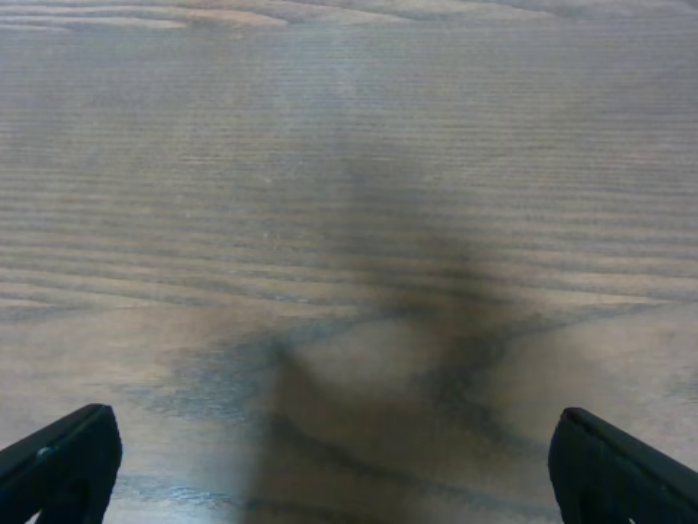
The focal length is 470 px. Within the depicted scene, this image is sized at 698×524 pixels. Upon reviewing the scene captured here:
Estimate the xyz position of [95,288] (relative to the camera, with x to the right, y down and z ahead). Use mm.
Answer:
(-116, 12, 209)

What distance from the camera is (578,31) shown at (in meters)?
0.278

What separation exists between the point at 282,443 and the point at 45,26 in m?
0.290

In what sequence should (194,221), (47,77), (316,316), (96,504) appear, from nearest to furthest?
(96,504), (316,316), (194,221), (47,77)

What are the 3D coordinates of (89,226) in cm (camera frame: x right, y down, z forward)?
(-12.6, -1.7, 22.3)

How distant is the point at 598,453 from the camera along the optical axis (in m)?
0.080

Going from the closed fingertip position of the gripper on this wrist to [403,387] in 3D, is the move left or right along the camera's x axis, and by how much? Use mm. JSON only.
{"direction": "right", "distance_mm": 27}

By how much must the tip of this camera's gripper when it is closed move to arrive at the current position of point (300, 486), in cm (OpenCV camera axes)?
(-1.3, 5.0, 8.0)

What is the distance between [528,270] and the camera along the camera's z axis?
0.699 ft

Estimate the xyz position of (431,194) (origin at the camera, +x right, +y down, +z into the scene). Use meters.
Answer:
(0.039, -0.033, 0.230)

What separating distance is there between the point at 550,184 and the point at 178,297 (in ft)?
0.602

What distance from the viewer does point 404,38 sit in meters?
0.277

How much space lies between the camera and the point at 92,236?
0.221 metres

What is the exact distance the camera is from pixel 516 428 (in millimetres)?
184

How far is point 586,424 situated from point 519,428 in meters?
0.108

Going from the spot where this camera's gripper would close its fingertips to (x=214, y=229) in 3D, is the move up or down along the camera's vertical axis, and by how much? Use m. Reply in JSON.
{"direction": "up", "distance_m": 0.049}

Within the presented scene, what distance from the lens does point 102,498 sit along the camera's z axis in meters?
0.089

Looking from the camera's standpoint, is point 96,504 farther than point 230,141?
No

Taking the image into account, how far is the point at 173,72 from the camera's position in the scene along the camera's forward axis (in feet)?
0.876

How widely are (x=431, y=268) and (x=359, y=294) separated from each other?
0.034 metres

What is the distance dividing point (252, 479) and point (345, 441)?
38 millimetres

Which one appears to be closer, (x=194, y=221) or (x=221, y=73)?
(x=194, y=221)

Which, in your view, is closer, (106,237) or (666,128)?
(106,237)

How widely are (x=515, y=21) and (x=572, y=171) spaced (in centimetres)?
10.9

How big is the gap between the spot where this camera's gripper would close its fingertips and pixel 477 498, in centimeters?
10.8

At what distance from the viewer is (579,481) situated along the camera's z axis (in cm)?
8.6

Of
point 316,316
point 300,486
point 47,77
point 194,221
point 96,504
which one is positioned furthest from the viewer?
point 47,77
